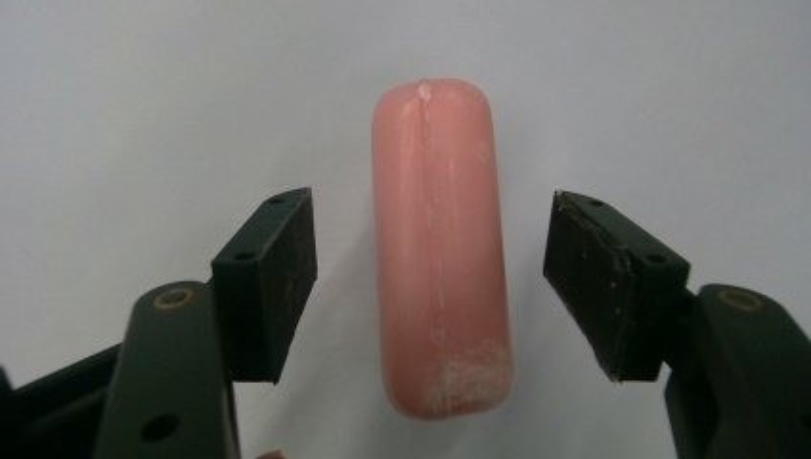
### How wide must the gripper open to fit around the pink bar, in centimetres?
2.8 cm

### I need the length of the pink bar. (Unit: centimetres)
7.8 cm

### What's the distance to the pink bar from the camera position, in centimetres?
9.3 cm

